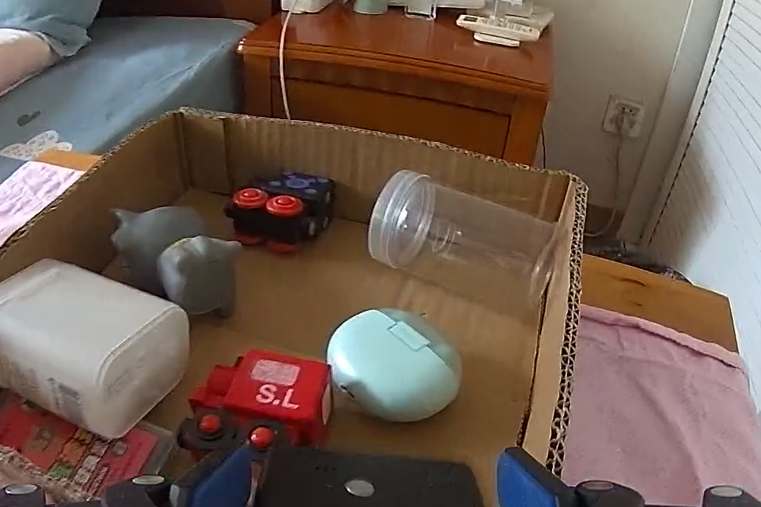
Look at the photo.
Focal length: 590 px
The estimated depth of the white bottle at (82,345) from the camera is 7.8 in.
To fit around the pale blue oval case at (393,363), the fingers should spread 2.2 in.
